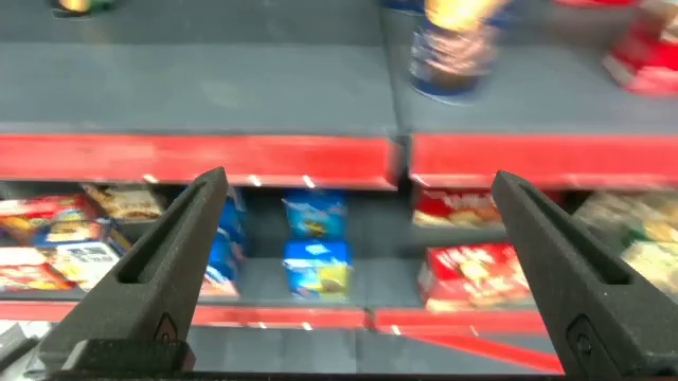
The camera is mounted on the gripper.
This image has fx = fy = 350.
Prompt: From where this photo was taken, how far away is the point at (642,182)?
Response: 0.301 meters

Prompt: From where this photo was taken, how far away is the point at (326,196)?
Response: 0.616 meters

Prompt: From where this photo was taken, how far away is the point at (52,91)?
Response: 0.320 meters

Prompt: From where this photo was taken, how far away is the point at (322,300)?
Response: 0.616 meters

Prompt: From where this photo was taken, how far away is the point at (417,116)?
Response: 0.301 meters

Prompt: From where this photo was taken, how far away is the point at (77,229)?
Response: 0.510 meters

